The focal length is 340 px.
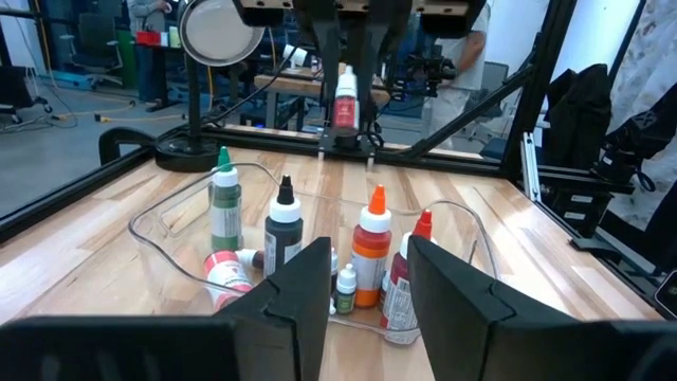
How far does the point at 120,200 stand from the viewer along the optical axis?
0.48 meters

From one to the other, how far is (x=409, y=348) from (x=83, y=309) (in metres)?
0.29

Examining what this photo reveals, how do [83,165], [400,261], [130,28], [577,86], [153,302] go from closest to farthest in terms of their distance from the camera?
[400,261] < [153,302] < [577,86] < [83,165] < [130,28]

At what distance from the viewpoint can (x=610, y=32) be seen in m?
2.93

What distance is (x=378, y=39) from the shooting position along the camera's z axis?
24.0 cm

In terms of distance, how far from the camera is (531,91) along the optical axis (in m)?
0.71

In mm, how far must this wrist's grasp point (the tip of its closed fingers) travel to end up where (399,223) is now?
414

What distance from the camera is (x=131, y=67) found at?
13.926ft

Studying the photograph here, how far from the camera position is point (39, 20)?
11.920 ft

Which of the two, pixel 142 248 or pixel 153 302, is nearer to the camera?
pixel 153 302

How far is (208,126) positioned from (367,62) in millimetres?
622

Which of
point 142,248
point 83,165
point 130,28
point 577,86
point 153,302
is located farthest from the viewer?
point 130,28

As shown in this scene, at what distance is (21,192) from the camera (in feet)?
6.76

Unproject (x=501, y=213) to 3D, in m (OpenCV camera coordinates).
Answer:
(0.284, 0.034, 0.603)

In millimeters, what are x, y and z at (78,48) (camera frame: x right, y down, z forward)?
(-3088, -1718, 3982)

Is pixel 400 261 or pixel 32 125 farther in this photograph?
pixel 32 125

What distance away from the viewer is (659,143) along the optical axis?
702 mm

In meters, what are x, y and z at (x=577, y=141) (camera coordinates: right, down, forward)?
(1.423, -0.320, 2.049)

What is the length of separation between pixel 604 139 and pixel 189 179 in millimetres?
920

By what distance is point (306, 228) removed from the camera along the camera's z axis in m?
0.47

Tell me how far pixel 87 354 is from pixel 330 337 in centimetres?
28.7

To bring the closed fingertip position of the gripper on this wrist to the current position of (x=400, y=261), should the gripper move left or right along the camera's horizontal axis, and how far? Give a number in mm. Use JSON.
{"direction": "right", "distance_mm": 38}

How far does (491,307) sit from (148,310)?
323mm

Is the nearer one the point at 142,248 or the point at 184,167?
the point at 142,248

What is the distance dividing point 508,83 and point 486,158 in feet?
0.73

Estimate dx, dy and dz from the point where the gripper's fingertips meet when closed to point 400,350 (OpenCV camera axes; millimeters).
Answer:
(41, 117, 187)

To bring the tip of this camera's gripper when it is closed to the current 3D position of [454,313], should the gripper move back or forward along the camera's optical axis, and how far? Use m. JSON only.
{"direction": "back", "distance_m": 0.037}
